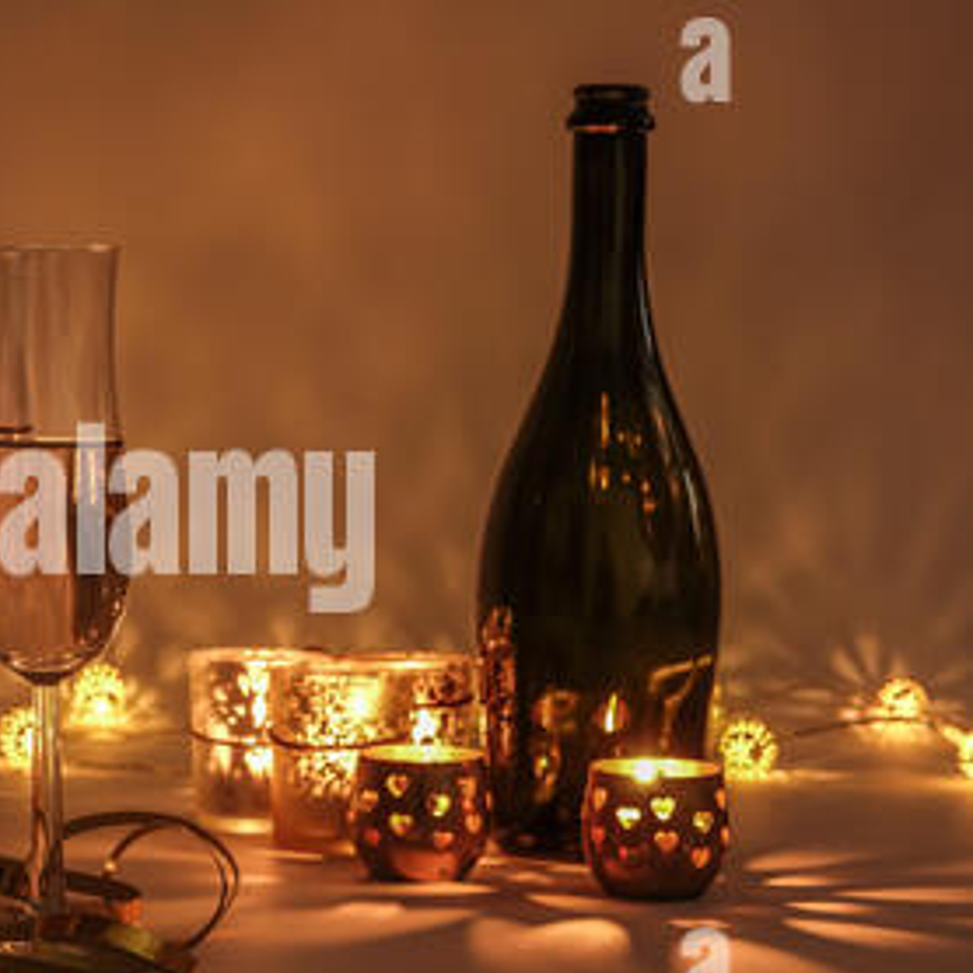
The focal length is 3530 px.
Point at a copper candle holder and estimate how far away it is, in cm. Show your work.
Location: (351, 726)
Endpoints: (274, 799), (467, 656)
Apparent size = √((467 − 274)² + (799 − 656)²) = 240 px
Physical size ≈ 9.5 cm
Distance from the camera = focal length × physical size / apparent size = 3530 × 9.5 / 240 = 139.7 cm
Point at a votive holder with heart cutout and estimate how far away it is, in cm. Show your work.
Location: (656, 827)
Endpoints: (582, 827), (729, 827)
Apparent size = 729 − 582 = 147 px
Physical size ≈ 5.5 cm
Distance from the camera = focal length × physical size / apparent size = 3530 × 5.5 / 147 = 132.1 cm
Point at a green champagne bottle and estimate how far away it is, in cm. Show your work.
Location: (600, 526)
Endpoints: (572, 855), (628, 85)
Apparent size = √((628 − 572)² + (855 − 85)²) = 772 px
Physical size ≈ 30.5 cm
Distance from the camera = focal length × physical size / apparent size = 3530 × 30.5 / 772 = 139.5 cm
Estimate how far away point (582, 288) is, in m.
1.399
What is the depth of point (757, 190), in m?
1.812
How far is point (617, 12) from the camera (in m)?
1.793
